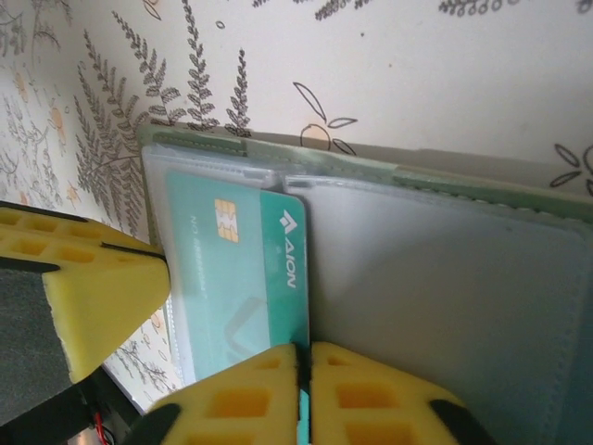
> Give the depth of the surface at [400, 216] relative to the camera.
About 6.9 cm from the camera.
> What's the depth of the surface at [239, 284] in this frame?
The depth is 10.3 cm.
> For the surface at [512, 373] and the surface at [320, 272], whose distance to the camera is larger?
The surface at [320, 272] is the farther one.
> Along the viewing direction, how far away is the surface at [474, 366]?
Estimated at 6.7 cm.
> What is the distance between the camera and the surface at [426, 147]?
6.5 cm.
